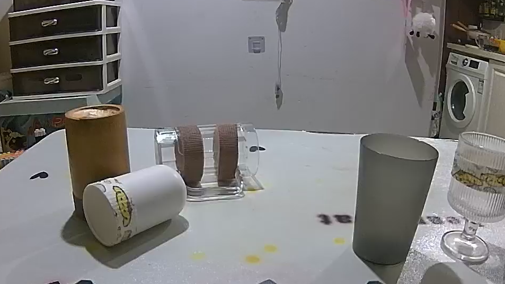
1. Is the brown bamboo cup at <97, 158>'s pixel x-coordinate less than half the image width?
yes
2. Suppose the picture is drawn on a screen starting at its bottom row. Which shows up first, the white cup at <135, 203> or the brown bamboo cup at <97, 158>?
the white cup
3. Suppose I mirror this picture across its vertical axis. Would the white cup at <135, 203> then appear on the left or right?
right
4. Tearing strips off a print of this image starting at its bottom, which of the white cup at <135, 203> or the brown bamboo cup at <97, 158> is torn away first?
the white cup
